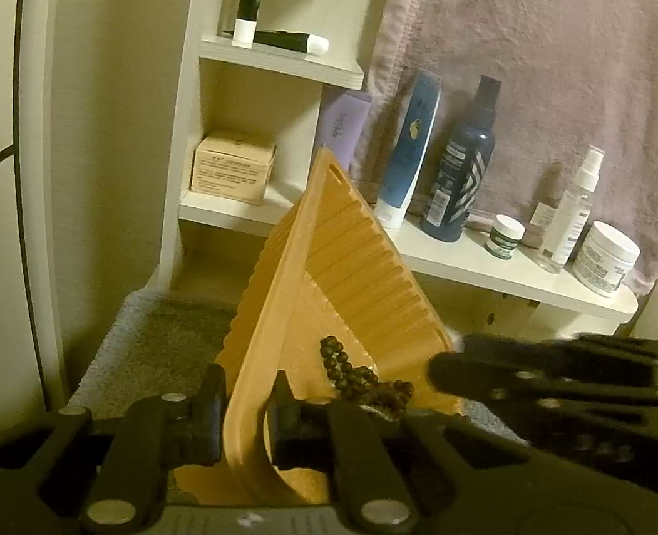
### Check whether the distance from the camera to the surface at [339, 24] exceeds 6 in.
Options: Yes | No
Yes

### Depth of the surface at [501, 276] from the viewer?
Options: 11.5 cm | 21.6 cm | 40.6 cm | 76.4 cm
40.6 cm

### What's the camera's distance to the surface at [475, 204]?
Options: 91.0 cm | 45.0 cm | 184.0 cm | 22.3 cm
45.0 cm

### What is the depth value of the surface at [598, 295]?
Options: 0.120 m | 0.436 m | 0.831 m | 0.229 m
0.436 m

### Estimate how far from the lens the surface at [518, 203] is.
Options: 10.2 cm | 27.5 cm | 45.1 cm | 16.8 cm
45.1 cm

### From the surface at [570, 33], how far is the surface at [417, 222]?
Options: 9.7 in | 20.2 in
9.7 in

